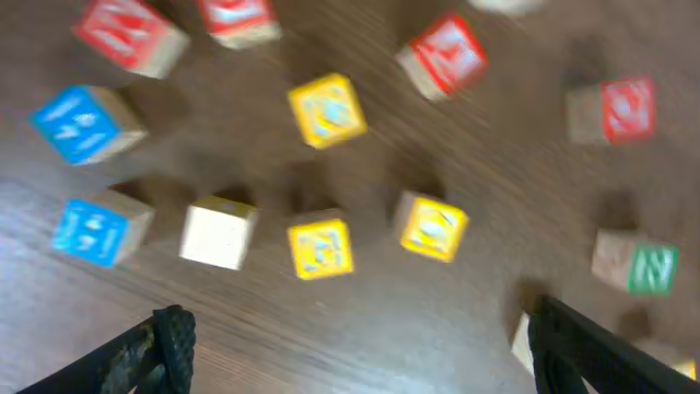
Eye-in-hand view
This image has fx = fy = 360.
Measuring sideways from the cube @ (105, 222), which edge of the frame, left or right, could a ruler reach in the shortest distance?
left
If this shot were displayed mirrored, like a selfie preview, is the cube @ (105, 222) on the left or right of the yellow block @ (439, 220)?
right
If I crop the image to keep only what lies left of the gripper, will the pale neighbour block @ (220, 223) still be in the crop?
yes
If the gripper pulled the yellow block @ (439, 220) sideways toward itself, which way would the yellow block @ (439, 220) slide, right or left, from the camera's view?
left
